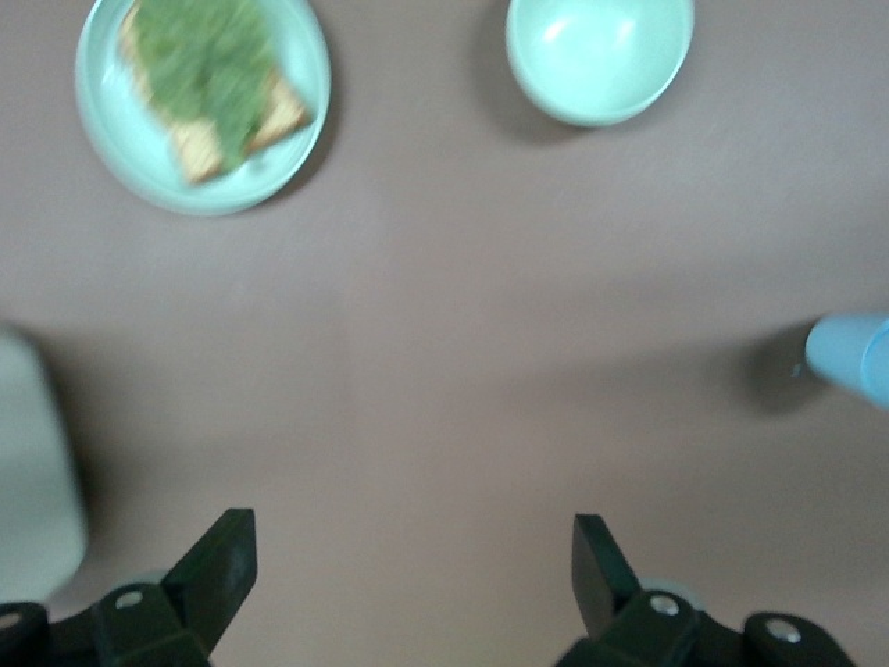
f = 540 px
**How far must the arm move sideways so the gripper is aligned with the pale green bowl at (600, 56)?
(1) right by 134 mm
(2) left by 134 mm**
1

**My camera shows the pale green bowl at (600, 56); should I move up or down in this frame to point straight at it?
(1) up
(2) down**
1

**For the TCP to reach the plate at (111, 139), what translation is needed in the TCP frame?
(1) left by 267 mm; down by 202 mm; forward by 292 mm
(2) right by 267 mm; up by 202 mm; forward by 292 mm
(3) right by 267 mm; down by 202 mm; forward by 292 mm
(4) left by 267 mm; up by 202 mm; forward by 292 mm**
4

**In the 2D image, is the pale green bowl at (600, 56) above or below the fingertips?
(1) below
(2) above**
2

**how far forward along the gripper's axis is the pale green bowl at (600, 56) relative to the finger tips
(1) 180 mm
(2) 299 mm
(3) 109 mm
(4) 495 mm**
2

